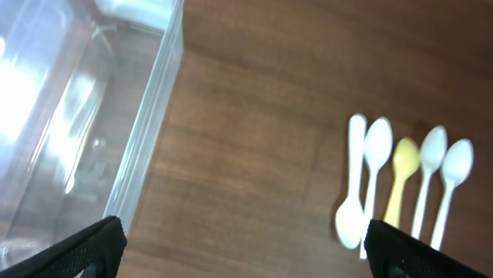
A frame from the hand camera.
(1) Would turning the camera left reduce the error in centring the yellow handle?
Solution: No.
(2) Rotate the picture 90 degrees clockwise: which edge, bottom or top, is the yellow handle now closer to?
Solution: Bottom.
